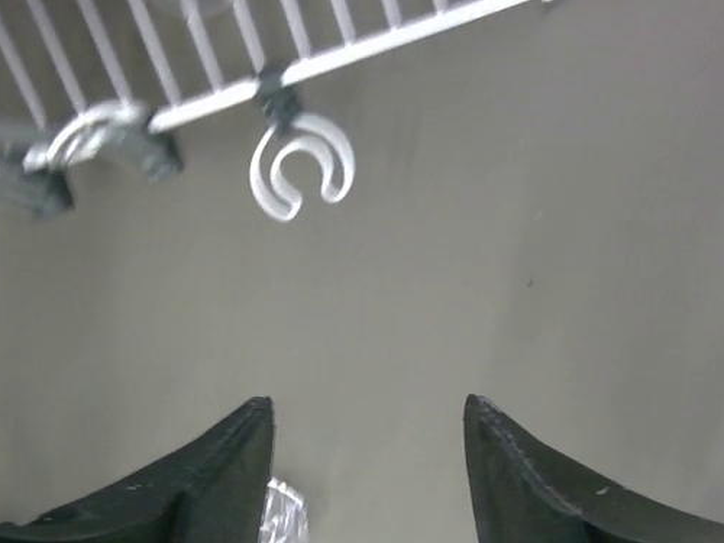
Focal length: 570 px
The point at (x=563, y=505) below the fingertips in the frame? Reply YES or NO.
YES
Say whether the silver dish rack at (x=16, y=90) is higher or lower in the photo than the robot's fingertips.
higher
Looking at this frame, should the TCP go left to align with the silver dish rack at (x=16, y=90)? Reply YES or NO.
YES
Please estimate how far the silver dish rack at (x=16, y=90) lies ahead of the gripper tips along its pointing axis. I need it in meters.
0.24
